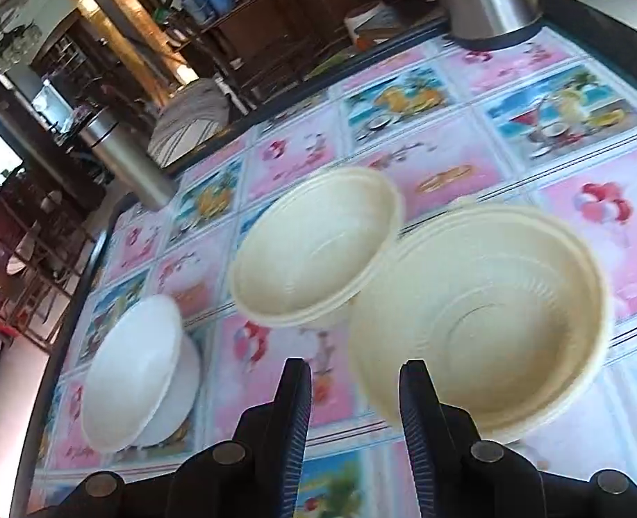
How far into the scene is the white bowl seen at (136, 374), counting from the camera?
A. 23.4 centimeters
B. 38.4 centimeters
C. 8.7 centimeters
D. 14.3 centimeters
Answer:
B
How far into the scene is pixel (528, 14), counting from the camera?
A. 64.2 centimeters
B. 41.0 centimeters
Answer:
B
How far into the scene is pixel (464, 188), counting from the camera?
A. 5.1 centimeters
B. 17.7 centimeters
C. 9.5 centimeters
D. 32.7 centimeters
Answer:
D
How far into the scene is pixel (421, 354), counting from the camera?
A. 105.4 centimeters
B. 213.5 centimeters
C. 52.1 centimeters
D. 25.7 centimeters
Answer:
D
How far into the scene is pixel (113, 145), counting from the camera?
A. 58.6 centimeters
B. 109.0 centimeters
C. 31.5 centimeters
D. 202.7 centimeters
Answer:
A
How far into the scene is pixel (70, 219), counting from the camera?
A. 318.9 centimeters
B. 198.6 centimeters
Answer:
A
